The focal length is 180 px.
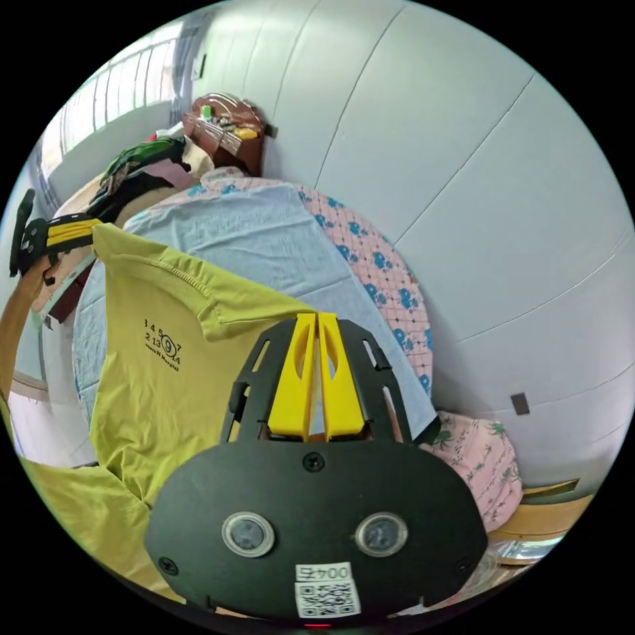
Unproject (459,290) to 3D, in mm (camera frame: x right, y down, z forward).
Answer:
(623, -144, 674)

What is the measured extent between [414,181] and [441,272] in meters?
0.41

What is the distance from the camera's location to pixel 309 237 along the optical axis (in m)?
0.66

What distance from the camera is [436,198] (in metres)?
0.54

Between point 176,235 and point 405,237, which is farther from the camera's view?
point 405,237

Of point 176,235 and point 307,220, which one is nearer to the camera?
point 176,235

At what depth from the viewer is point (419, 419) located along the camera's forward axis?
0.53 meters

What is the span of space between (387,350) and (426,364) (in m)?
0.20

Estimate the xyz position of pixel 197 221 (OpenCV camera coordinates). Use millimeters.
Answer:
(-460, -385, 550)

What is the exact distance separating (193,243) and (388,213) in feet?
2.67

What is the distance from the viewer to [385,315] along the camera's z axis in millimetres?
643

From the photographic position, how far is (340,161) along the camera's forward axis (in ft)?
2.33

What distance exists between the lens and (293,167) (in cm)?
91.7

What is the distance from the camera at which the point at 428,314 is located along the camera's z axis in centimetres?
86.5

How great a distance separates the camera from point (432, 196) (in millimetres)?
541

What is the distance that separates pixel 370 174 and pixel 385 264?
1.434ft

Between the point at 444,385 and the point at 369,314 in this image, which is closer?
the point at 369,314

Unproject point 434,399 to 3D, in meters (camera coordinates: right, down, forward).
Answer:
(0.852, 0.556, 1.133)

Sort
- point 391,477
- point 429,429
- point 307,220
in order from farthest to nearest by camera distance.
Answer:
point 429,429 > point 307,220 > point 391,477

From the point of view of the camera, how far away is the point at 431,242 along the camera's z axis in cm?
66.1

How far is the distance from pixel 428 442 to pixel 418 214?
4.217ft

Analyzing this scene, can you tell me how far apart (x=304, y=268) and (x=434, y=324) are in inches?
28.87

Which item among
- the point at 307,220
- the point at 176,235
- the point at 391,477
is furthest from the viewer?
the point at 307,220
